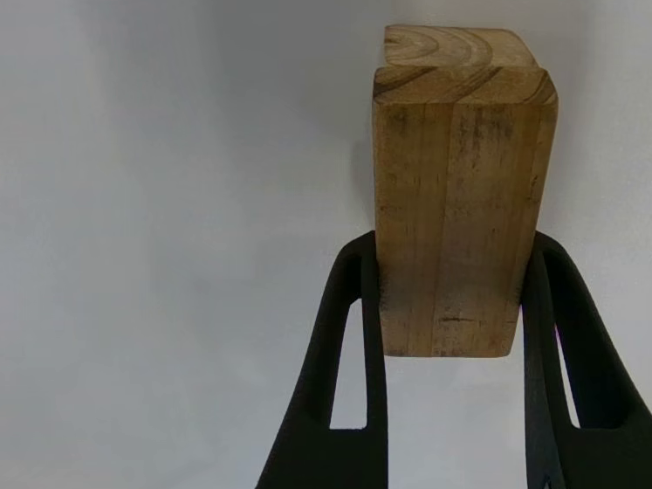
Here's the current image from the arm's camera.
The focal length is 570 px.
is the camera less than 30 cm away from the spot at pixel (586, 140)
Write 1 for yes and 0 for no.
1
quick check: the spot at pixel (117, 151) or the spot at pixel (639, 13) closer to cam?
the spot at pixel (639, 13)
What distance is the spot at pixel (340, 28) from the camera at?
16.0 cm
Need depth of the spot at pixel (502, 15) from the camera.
15.6 cm
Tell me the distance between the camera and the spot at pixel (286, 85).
16.9 cm
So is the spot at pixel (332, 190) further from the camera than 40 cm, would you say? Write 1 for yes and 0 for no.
0
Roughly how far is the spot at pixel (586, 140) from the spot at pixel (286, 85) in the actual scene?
9.5 cm
